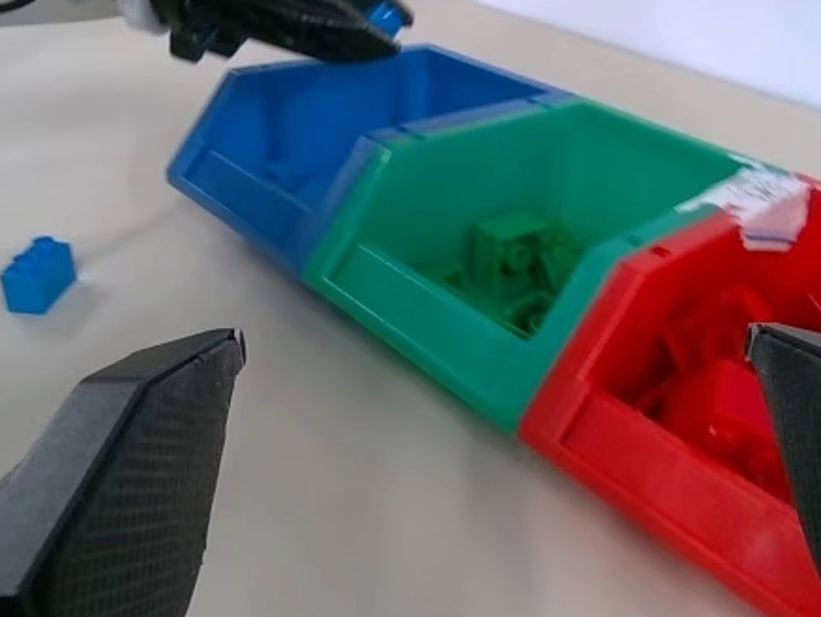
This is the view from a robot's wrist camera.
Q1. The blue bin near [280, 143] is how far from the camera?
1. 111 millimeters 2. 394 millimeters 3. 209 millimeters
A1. 2. 394 millimeters

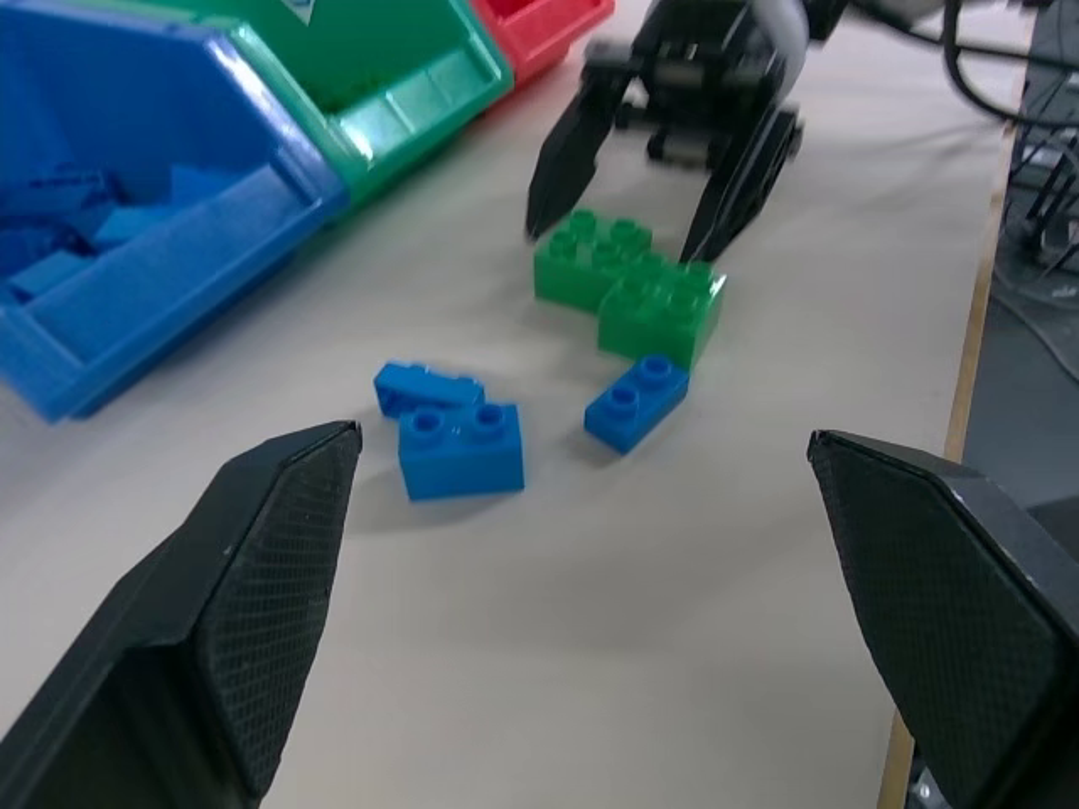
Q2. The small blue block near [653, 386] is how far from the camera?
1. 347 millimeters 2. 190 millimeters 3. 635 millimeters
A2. 2. 190 millimeters

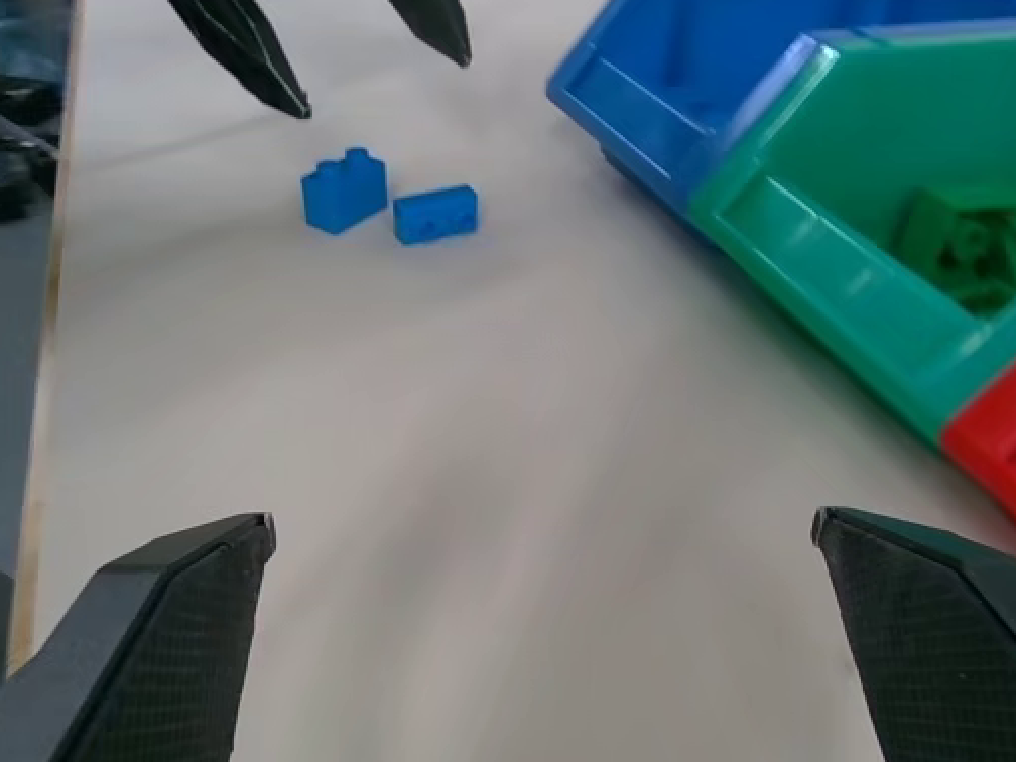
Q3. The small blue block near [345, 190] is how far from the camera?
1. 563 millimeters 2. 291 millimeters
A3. 2. 291 millimeters

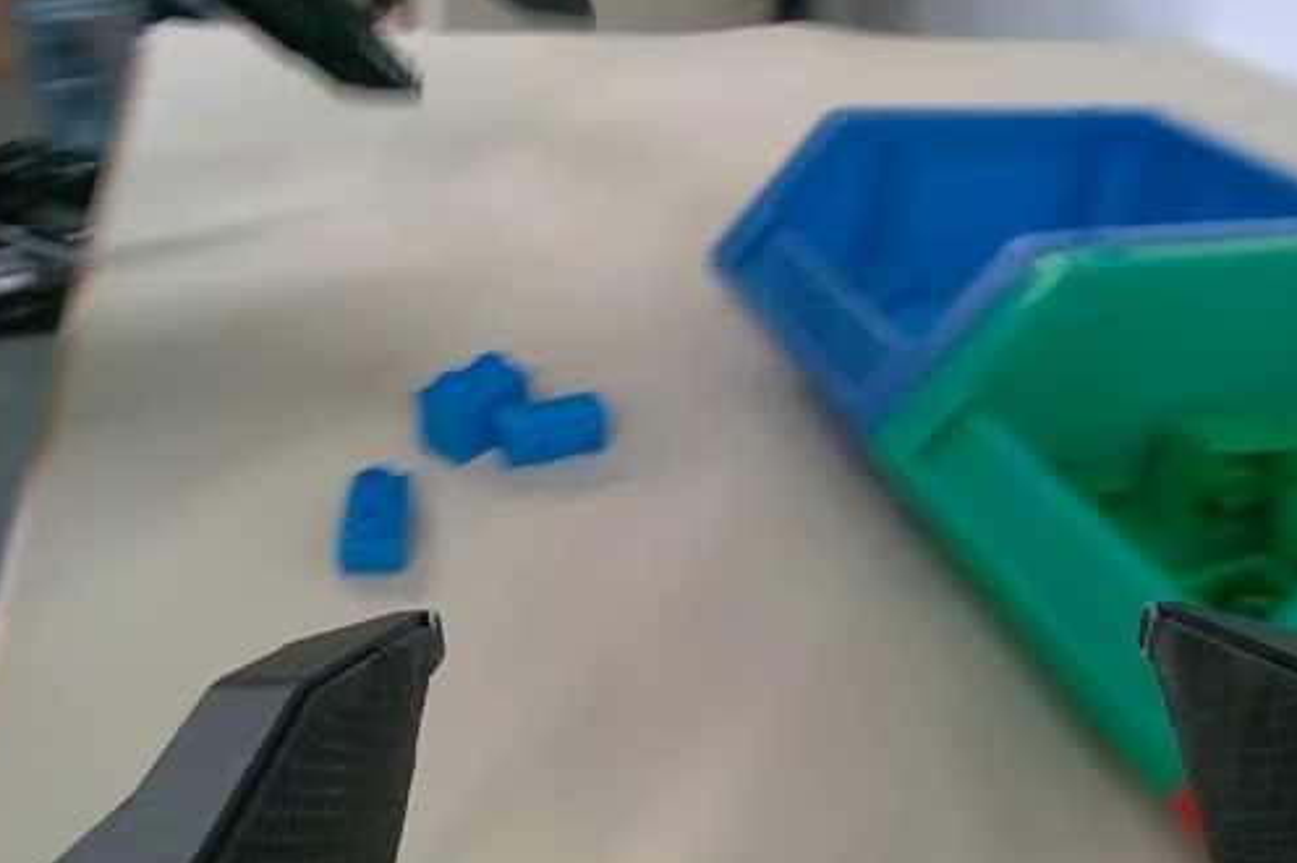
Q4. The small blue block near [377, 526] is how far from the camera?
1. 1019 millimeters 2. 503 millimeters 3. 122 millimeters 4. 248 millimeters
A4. 4. 248 millimeters

